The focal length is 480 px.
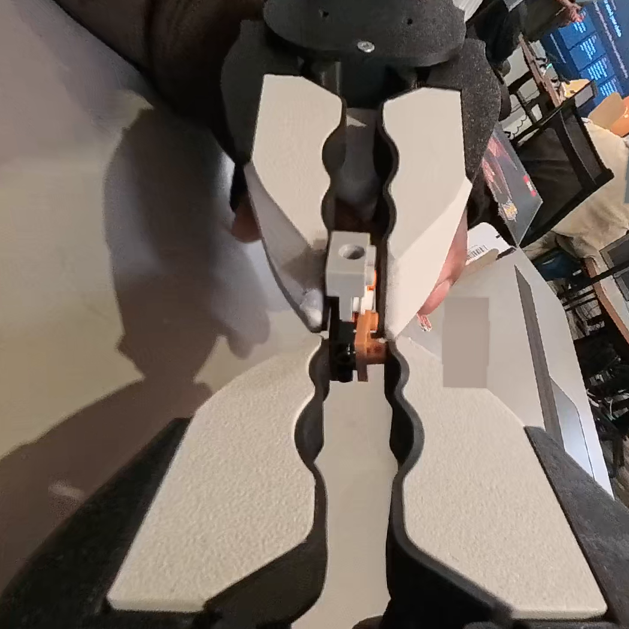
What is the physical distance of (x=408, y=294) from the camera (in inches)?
5.27

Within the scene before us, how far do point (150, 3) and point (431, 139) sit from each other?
0.629ft

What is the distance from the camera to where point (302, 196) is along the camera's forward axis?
0.144 metres

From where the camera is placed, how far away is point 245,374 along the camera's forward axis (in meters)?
0.110

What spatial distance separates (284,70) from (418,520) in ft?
0.515

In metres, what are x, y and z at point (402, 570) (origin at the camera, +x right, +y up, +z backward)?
(0.014, -0.038, -0.067)

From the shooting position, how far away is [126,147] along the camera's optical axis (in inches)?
10.04

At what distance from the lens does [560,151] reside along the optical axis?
2.128 meters

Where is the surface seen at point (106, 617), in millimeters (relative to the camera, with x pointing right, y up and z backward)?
(-26, -39, -60)

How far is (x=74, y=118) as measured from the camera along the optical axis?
0.790 ft

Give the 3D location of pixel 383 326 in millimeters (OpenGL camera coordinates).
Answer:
(20, -4, -131)

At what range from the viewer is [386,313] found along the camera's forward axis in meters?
0.131

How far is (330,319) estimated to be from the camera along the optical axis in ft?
0.431

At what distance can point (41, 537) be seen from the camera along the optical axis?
14.7 cm
